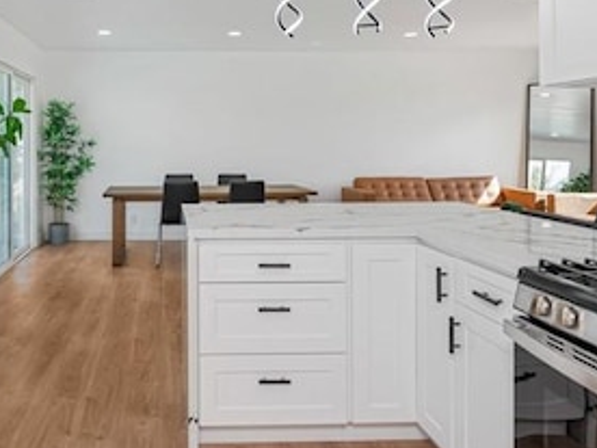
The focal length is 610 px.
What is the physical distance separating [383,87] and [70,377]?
638 centimetres

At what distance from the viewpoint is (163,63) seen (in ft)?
25.5

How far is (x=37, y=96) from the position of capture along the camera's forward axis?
23.2 feet

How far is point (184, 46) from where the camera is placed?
753 cm

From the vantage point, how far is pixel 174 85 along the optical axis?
783cm

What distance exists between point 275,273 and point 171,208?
12.7ft

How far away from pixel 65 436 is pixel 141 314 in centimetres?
190

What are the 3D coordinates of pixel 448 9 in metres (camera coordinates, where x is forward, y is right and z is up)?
(5.96, 1.39, 2.07)

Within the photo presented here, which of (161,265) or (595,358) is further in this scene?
(161,265)

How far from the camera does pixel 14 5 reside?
4.83 meters

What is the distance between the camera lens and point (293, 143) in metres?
8.33

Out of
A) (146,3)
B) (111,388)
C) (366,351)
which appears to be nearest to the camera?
(366,351)

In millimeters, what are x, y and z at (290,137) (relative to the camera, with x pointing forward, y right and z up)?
(8308, -146, 1195)

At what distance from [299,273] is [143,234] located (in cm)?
582

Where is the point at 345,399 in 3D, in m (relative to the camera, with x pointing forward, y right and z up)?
(2.72, 0.16, -0.70)

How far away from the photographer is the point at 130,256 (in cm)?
690

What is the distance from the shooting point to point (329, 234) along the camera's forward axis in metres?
2.60

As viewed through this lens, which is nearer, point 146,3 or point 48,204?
point 146,3

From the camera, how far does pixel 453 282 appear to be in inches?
95.3

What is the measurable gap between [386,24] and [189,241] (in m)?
4.96

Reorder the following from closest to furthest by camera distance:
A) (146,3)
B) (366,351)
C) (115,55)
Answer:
(366,351), (146,3), (115,55)

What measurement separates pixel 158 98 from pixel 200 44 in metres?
0.95
